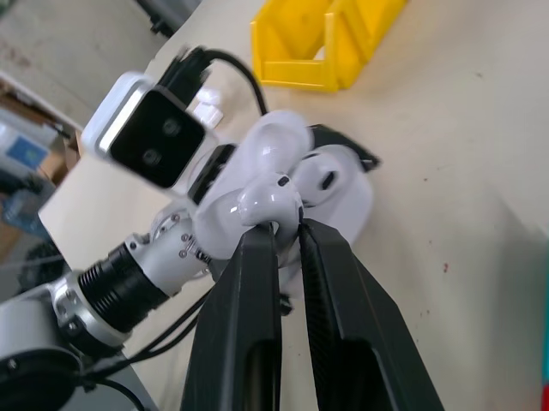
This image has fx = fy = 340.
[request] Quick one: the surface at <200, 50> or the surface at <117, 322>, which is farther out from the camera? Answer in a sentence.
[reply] Between the surface at <117, 322> and the surface at <200, 50>, the greater distance from the camera belongs to the surface at <117, 322>.
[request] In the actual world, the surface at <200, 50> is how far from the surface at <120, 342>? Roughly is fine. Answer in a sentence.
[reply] The real-world distance between the surface at <200, 50> and the surface at <120, 342> is approximately 210 mm.
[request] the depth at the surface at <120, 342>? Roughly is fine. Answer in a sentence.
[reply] By my estimate, the surface at <120, 342> is 248 mm from the camera.
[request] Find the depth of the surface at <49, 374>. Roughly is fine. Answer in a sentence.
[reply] The camera sees the surface at <49, 374> at a depth of 222 mm.
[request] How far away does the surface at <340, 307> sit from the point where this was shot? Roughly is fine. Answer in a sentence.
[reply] Measured from the camera, the surface at <340, 307> is 61 mm away.
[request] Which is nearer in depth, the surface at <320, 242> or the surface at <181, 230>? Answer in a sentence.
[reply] Measured from the camera, the closer of the surface at <320, 242> and the surface at <181, 230> is the surface at <320, 242>.
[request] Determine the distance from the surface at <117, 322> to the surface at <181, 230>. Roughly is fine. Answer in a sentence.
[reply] In the real scene, the surface at <117, 322> and the surface at <181, 230> are separated by 82 mm, point to point.
